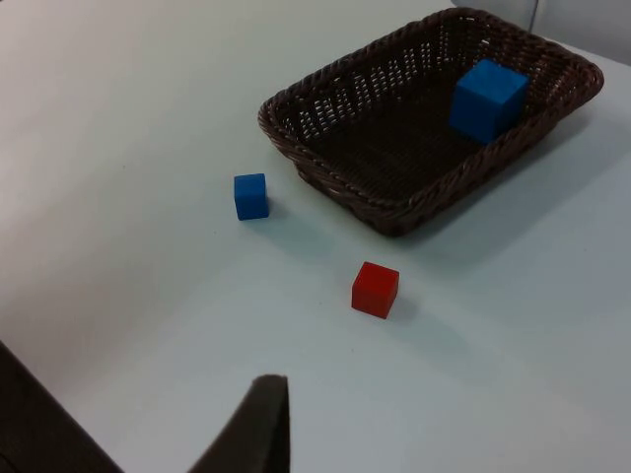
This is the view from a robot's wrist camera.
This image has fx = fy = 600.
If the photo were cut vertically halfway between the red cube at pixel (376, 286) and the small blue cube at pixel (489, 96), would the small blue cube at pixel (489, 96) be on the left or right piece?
right
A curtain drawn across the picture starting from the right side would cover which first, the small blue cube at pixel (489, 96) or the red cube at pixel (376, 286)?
the small blue cube
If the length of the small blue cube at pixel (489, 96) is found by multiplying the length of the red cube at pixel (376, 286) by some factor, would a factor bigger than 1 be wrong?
no
